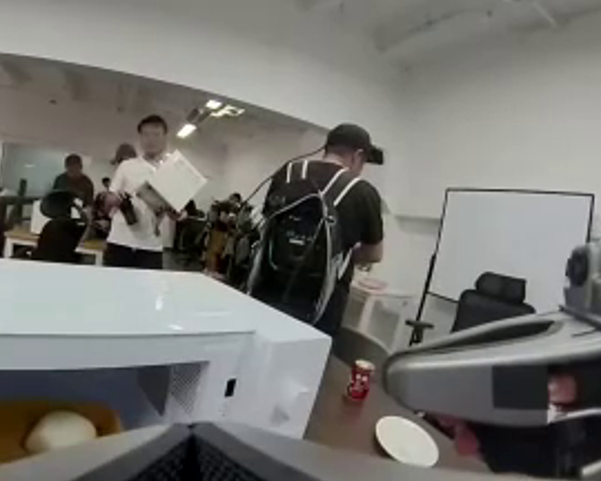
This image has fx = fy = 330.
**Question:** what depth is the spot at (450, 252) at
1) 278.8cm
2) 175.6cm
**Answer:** 1)

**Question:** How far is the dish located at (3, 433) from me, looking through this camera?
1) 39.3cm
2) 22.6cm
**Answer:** 2)

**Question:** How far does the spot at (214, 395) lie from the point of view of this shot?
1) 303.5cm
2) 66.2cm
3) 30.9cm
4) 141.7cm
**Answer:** 3)

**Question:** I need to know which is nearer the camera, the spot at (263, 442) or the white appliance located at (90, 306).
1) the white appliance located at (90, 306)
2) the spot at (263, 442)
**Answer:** 2)

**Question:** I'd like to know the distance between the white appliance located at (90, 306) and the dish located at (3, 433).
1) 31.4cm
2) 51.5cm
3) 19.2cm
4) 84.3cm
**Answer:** 3)

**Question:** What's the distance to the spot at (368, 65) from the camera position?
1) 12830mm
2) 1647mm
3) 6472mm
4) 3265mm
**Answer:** 4)

